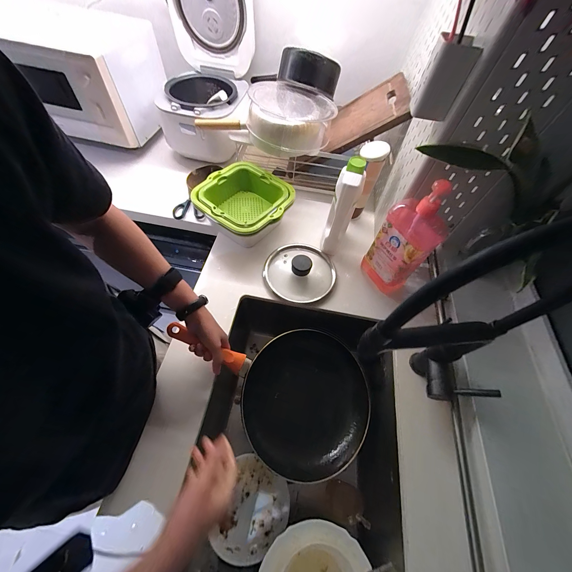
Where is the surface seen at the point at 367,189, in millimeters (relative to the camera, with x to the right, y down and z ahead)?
(222, -261, 673)

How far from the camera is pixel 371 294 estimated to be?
646 mm

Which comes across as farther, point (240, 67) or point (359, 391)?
point (240, 67)

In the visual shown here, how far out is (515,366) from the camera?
47.1cm

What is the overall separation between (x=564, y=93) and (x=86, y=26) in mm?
1362

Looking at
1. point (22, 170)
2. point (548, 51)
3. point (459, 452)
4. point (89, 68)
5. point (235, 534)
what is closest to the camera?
point (22, 170)

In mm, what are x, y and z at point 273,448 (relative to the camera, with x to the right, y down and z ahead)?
(-27, 346, 528)

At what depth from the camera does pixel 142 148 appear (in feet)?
2.917

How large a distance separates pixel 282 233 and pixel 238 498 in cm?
69.2

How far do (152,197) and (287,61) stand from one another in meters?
0.628

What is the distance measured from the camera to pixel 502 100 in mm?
408

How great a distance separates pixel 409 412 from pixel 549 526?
230 mm

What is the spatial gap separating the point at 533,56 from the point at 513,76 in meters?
0.027

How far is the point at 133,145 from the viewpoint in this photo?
0.828 m

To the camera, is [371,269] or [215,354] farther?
[371,269]

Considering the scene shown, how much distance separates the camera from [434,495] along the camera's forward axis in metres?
0.506

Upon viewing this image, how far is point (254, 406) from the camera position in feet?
1.864

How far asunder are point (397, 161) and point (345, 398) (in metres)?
0.637

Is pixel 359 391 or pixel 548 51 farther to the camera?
pixel 359 391

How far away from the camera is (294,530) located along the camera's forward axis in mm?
483

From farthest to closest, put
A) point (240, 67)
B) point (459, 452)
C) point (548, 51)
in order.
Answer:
point (240, 67)
point (459, 452)
point (548, 51)

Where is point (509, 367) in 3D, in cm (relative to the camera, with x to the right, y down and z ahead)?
(42.7, 15.5, 47.4)

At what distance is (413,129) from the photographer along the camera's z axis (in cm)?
60.4
